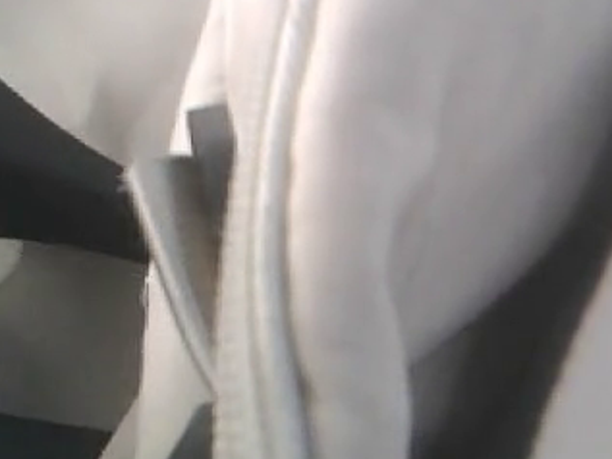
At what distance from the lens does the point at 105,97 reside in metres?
0.295

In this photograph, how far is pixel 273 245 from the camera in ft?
0.307

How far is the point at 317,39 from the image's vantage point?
10.5cm

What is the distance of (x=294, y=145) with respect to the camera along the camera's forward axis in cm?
9.9

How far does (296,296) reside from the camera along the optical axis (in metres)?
0.091

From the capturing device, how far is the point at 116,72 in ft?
0.977

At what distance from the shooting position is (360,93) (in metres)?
0.103

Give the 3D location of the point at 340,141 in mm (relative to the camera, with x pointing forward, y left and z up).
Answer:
(100, -4, 9)

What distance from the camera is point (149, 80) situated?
297mm

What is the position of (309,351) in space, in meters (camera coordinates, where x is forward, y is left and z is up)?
(0.089, 0.000, -0.011)

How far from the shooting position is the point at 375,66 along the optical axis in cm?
10.5
